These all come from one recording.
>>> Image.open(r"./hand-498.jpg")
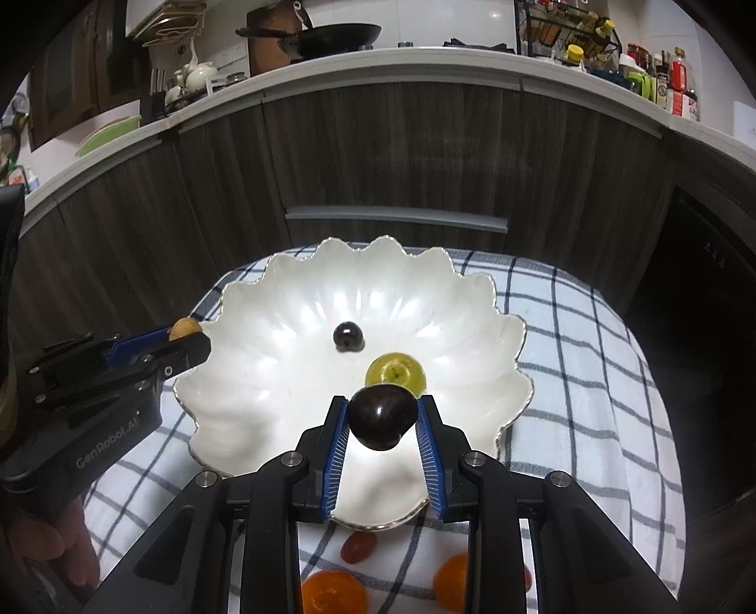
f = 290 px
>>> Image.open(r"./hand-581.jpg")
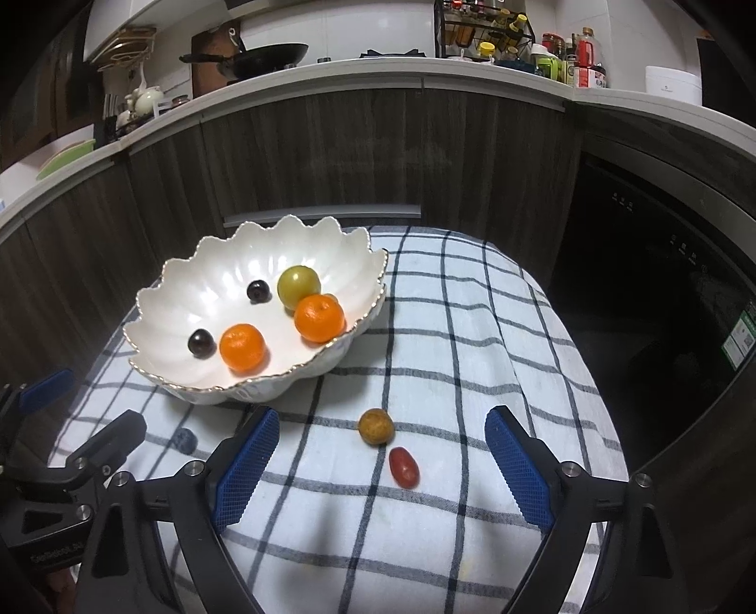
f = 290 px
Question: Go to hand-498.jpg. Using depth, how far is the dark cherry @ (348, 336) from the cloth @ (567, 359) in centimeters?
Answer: 22.9

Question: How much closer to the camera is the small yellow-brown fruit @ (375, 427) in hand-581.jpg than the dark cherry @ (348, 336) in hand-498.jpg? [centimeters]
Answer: 8.1

